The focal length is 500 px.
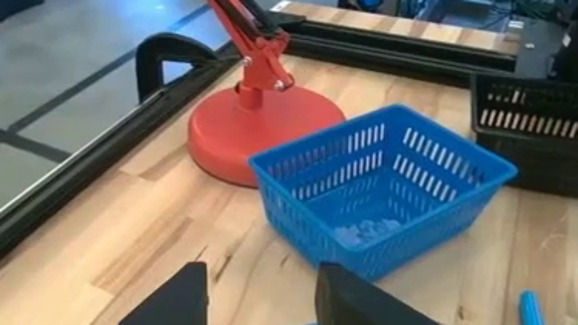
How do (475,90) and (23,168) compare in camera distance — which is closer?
(475,90)

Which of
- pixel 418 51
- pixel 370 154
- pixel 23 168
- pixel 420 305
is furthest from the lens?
pixel 23 168

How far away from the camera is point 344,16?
2.488 ft

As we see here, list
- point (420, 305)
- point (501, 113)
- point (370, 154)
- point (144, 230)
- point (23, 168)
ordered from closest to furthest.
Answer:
point (420, 305), point (144, 230), point (370, 154), point (501, 113), point (23, 168)

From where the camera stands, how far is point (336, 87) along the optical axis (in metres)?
0.575

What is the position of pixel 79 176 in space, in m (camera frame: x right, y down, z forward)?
(-0.174, 0.011, 0.396)

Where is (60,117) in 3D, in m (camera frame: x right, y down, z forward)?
(-0.991, -0.197, 2.077)

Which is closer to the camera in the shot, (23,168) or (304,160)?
(304,160)

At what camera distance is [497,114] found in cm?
49.6

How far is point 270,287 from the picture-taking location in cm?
33.0

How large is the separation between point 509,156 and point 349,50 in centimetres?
25.5

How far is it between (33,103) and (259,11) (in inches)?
81.59

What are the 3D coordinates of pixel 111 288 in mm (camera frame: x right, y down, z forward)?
(-119, 85, 317)

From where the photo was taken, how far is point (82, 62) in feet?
8.297

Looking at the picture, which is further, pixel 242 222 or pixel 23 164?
pixel 23 164

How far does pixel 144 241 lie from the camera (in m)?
0.357

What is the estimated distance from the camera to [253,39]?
433 millimetres

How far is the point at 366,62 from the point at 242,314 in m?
0.387

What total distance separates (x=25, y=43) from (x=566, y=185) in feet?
9.548

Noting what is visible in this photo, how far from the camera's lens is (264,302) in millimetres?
320

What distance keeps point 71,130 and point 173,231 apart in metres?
1.839

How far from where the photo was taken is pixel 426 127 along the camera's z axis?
40.3cm

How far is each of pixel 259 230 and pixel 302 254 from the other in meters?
0.042
